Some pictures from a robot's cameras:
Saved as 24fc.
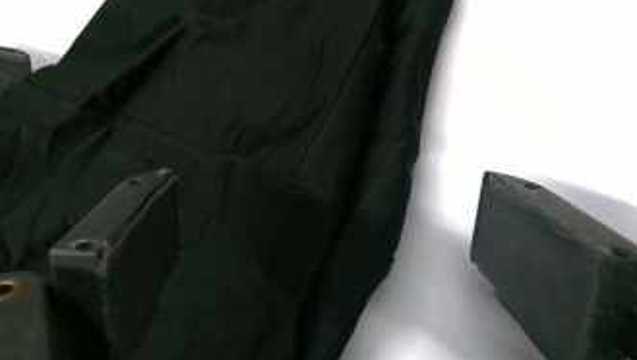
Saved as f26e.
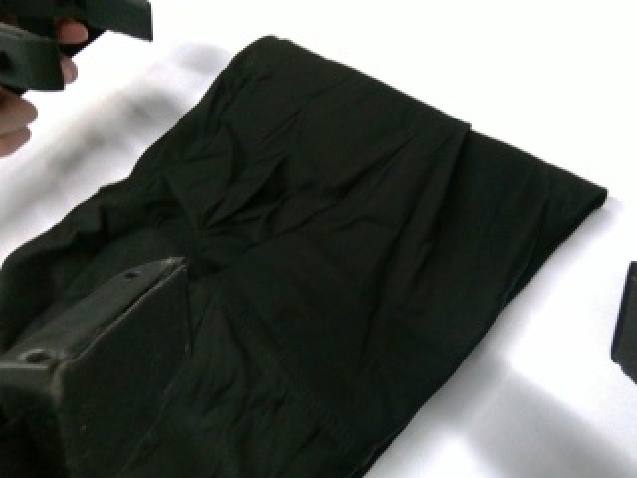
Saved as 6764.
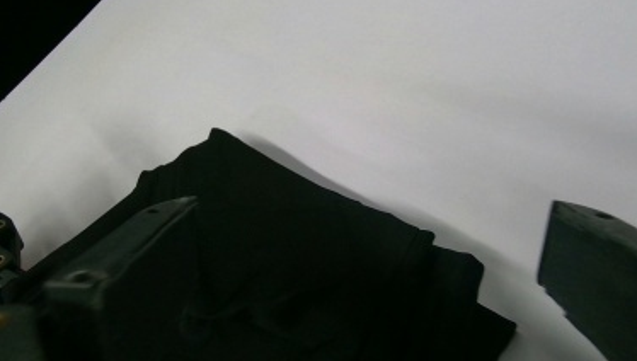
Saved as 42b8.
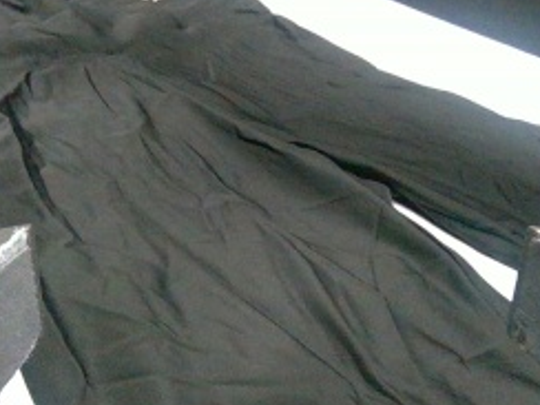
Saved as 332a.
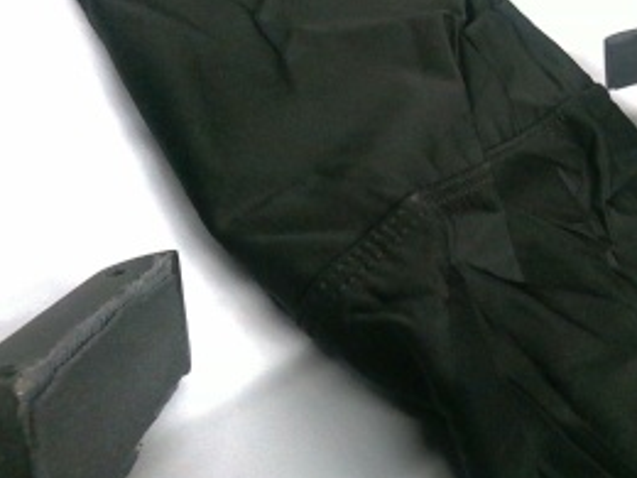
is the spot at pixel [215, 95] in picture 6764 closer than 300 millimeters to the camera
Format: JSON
{"value": true}
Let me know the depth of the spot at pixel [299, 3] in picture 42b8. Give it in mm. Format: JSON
{"value_mm": 497}
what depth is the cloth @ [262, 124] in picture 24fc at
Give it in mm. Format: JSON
{"value_mm": 138}
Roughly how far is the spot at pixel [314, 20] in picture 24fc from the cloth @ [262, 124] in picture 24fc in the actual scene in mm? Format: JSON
{"value_mm": 41}
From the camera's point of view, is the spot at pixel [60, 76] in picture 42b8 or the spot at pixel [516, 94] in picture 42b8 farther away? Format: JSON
{"value": "spot at pixel [516, 94] in picture 42b8"}
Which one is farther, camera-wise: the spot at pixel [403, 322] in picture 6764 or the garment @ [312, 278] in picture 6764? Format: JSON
{"value": "garment @ [312, 278] in picture 6764"}
